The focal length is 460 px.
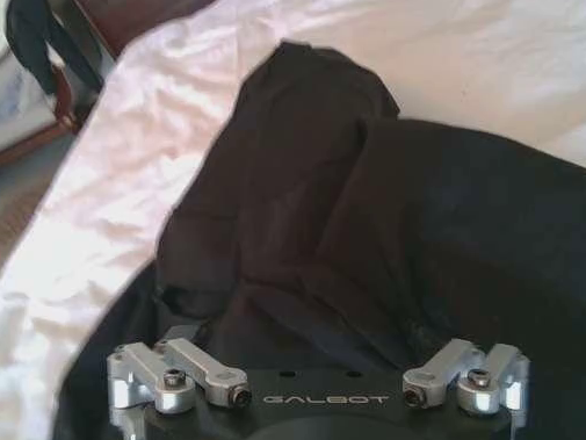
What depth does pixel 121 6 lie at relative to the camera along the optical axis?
270.5cm

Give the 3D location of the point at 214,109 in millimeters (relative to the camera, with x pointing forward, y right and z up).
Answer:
(763, -133, 185)

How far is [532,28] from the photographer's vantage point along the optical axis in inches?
20.99

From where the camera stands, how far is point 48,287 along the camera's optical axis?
22.88 inches

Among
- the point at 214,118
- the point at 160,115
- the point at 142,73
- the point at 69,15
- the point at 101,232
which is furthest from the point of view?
the point at 69,15

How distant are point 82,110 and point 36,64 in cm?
37.7

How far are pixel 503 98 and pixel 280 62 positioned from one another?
23.3cm

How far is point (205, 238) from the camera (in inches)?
13.49

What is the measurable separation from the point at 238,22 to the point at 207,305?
97.8 centimetres

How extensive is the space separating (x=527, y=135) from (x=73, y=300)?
51.8cm

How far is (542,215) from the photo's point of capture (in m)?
0.245

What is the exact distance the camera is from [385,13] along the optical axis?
2.548 feet

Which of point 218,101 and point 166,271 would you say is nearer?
point 166,271

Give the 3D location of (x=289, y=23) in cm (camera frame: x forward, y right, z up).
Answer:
(95.3, -0.8, 41.1)

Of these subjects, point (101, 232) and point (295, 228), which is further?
point (101, 232)

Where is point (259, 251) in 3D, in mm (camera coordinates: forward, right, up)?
(275, -21, -19)

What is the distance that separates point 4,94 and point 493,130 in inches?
134.05

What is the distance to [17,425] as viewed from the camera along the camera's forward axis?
0.411 meters

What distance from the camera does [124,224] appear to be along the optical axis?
0.602m

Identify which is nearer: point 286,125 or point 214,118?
point 286,125

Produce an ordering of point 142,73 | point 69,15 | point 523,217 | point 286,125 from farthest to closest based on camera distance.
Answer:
point 69,15, point 142,73, point 286,125, point 523,217

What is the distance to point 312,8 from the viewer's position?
967 mm

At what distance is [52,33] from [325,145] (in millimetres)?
2672
